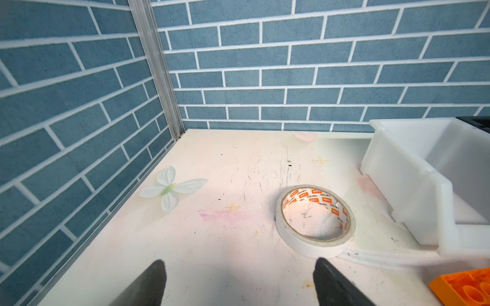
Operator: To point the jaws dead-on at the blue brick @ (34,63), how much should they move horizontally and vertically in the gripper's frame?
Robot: Left: 0.27 meters / up: 0.10 meters.
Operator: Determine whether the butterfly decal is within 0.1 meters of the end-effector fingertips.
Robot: Nope.
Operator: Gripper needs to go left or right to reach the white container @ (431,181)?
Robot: Right.
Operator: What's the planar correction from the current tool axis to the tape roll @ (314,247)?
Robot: Right: 0.08 meters / down: 0.08 meters.
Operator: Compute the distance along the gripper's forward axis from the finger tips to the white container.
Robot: 0.09 meters.
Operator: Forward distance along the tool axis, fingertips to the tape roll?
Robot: 0.07 meters.
